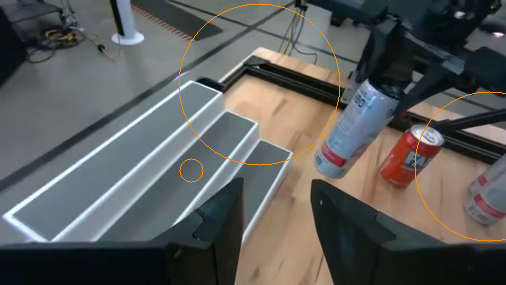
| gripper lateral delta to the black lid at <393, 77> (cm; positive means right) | 16 |
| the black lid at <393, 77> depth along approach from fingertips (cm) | 24 |
